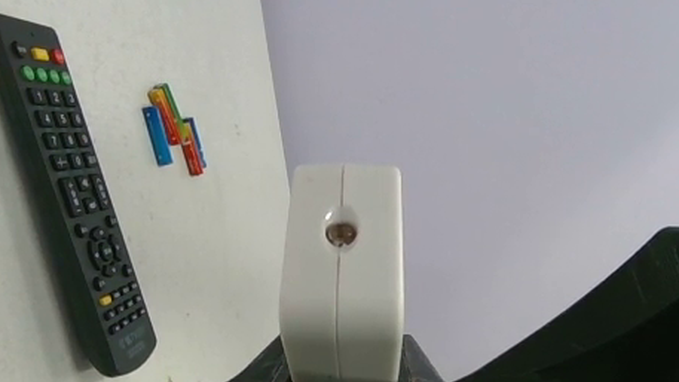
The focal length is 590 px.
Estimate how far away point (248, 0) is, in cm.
72.9
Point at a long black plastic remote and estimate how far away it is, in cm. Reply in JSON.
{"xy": [24, 52], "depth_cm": 27.4}
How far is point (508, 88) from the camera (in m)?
0.795
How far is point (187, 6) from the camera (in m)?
0.526
